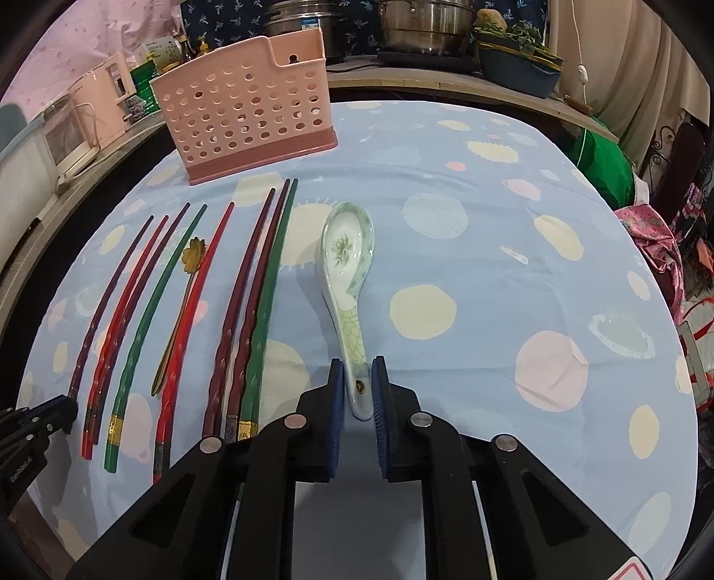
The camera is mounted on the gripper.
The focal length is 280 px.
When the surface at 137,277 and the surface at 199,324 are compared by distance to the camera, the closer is the surface at 199,324.
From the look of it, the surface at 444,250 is 6.6 in from the camera.
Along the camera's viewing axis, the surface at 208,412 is 4.7 in out.
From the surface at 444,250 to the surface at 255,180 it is 7.6 in.
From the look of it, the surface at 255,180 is 9.6 in from the camera.
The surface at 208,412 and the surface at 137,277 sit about 6.1 in from each other.
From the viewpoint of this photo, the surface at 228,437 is 4.4 in away.
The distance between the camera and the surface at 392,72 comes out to 18.5 in.
